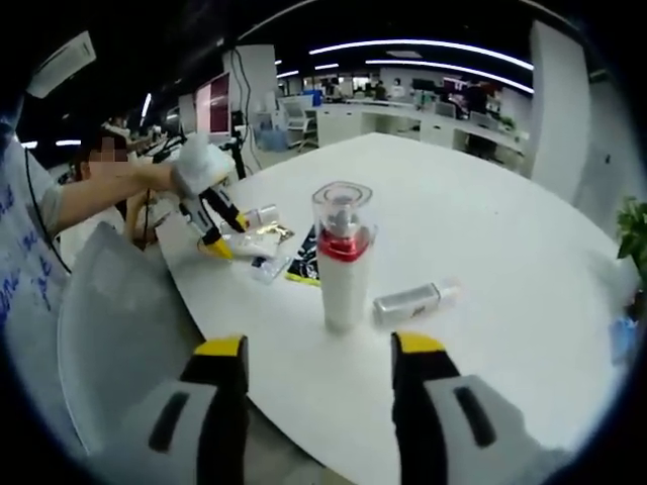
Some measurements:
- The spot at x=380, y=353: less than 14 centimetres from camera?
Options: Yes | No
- No
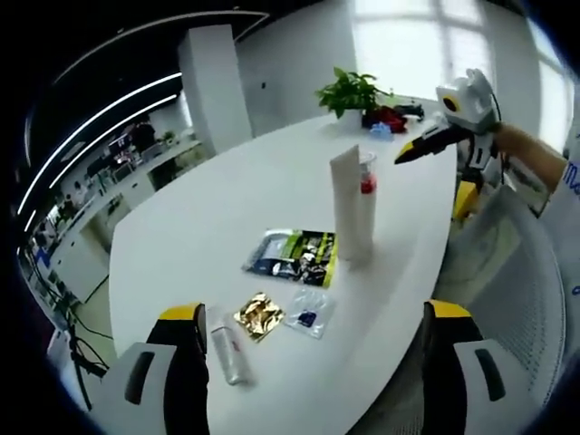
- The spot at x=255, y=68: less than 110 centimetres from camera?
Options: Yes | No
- No
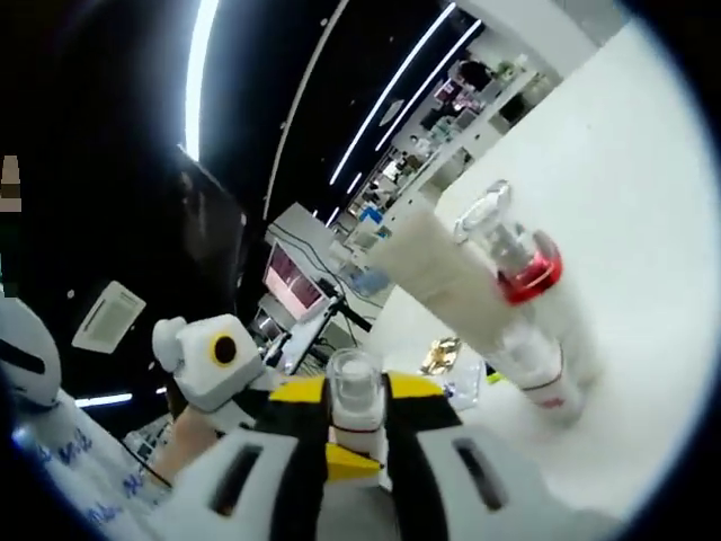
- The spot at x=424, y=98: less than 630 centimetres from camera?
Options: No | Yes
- Yes
